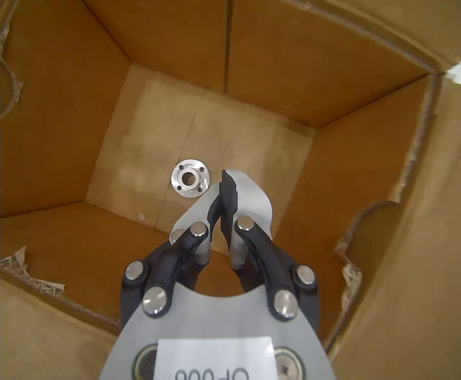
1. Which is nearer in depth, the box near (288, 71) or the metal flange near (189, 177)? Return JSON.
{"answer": "box"}
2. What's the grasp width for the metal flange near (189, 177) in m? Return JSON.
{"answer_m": 0.055}
